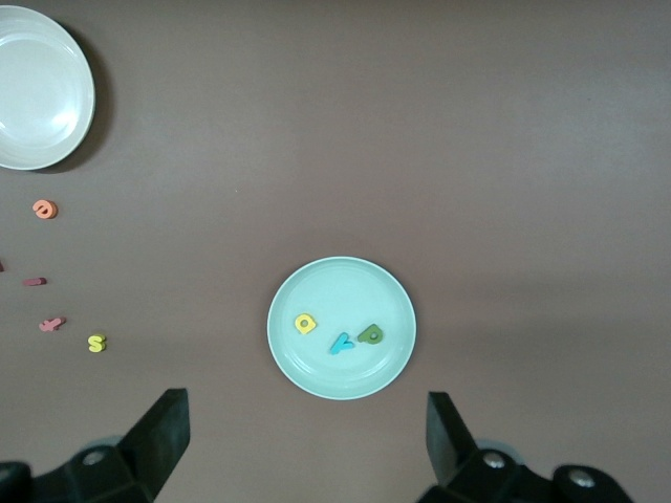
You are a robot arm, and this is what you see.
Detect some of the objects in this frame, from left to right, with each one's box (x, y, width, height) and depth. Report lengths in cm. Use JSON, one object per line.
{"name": "white plate", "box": [0, 6, 94, 164], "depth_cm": 53.1}
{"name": "turquoise plate", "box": [267, 257, 149, 143], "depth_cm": 55.9}

